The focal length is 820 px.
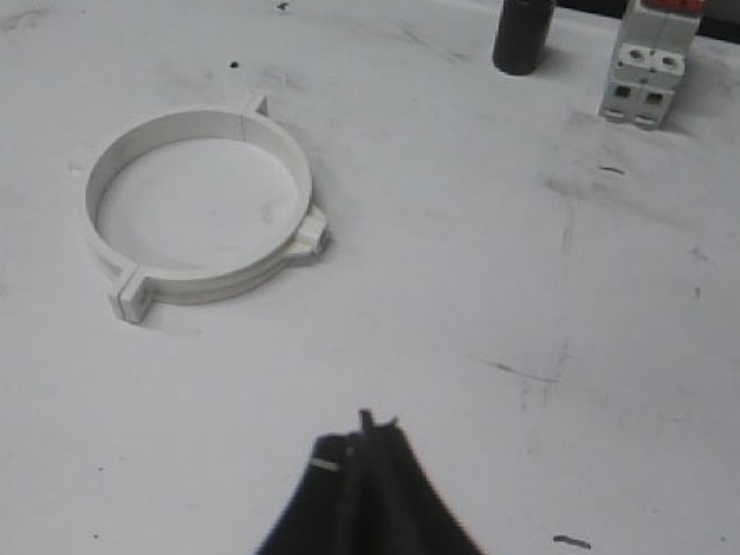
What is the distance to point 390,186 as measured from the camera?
1.495ft

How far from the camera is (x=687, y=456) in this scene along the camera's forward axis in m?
0.37

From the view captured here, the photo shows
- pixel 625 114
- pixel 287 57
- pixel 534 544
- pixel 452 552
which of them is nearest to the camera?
pixel 452 552

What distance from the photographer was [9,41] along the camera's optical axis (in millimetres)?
515

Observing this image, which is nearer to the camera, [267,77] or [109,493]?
[109,493]

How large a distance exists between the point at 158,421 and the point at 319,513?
297 millimetres

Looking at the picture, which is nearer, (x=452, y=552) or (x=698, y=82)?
(x=452, y=552)

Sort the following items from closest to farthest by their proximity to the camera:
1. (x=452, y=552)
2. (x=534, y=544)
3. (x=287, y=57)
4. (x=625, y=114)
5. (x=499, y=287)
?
(x=452, y=552) < (x=534, y=544) < (x=499, y=287) < (x=625, y=114) < (x=287, y=57)

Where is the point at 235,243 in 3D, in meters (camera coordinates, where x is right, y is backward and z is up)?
(-0.070, -0.430, 0.018)

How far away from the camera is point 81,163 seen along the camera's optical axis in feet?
1.44

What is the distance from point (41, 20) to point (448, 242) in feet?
1.00

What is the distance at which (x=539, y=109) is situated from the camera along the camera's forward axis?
0.49 metres

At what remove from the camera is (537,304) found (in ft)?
1.35

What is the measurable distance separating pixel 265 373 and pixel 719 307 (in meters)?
0.23

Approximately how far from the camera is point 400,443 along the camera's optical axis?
108mm

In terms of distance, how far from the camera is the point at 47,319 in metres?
0.40

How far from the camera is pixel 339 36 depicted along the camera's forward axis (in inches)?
20.80

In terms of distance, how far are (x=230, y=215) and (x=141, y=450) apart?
0.452 feet

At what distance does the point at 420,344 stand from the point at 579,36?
25.7 centimetres

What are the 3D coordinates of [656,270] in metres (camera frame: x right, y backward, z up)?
(0.146, -0.427, 0.003)

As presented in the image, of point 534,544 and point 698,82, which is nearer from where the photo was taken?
point 534,544

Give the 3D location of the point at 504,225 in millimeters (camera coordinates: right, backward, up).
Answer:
(71, -441, 28)

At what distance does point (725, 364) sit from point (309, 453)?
0.655 ft
